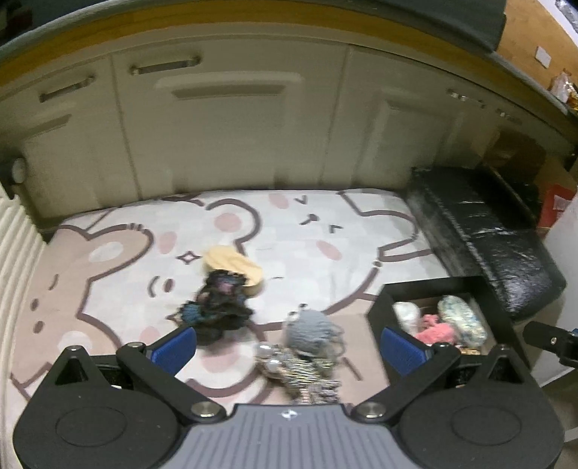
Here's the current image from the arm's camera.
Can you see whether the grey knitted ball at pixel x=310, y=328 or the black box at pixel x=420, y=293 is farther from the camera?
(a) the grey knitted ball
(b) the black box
b
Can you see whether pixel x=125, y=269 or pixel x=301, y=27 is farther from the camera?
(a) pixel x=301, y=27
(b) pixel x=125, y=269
b
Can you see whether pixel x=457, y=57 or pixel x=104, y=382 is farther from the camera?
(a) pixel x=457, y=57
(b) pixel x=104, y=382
a
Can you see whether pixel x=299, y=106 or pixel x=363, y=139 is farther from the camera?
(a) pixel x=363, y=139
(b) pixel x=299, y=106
a
